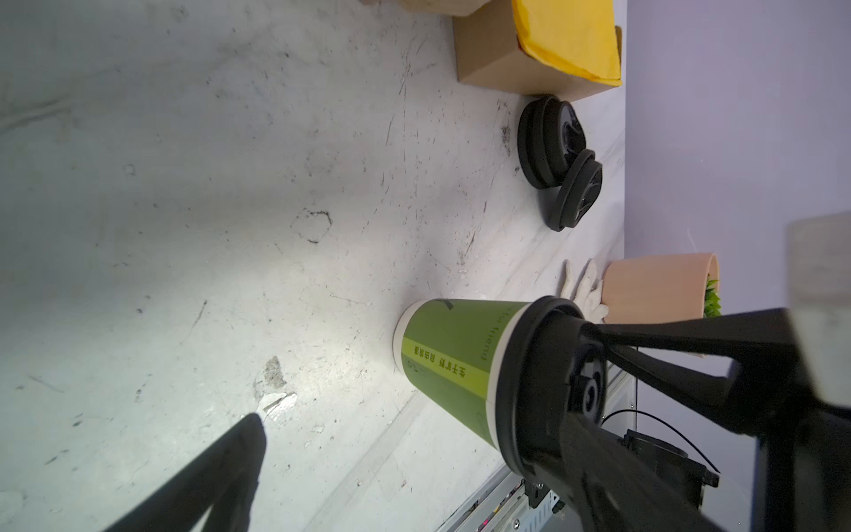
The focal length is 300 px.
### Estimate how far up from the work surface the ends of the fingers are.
I'd estimate 11.4 cm.

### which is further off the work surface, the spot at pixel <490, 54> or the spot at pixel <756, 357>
It's the spot at pixel <756, 357>.

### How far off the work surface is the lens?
The camera is at 18.5 cm.

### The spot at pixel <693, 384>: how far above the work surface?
Its height is 15.8 cm.

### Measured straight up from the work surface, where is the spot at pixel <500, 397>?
It's 10.5 cm up.

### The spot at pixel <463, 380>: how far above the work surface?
It's 7.9 cm up.

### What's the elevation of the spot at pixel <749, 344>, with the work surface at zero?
It's 17.7 cm up.

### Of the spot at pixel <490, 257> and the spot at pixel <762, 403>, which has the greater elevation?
The spot at pixel <762, 403> is higher.

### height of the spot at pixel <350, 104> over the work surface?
Its height is 0.0 cm.

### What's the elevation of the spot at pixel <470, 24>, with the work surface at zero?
It's 1.9 cm up.

